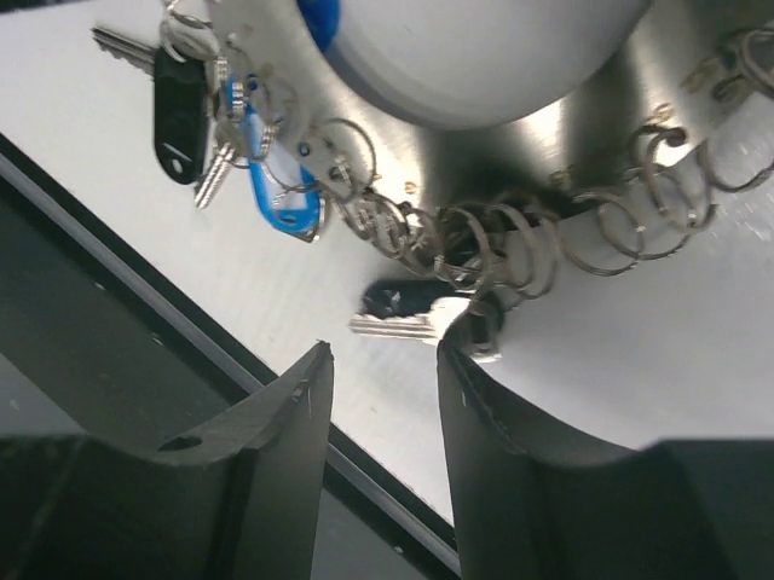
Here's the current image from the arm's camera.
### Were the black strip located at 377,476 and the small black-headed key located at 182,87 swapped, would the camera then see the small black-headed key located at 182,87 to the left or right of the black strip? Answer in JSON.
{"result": "right"}

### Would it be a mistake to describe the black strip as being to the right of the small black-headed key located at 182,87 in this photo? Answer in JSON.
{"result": "no"}

